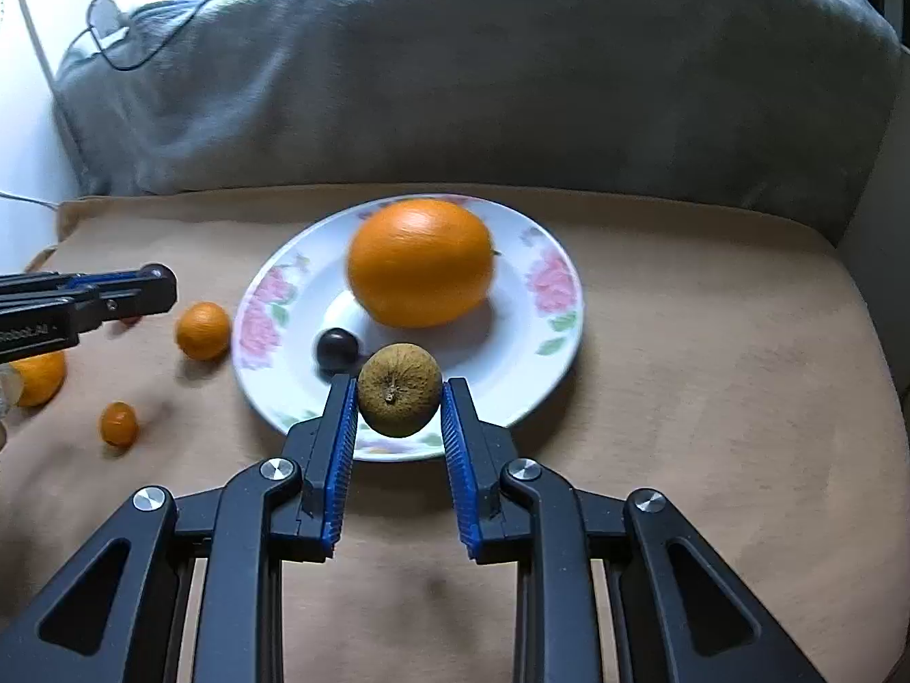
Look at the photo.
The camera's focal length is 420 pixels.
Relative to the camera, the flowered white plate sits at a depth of 19 cm.
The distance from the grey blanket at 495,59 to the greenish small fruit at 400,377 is 20 cm.
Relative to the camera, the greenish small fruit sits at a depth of 12 cm.
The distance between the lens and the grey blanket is 22 cm.
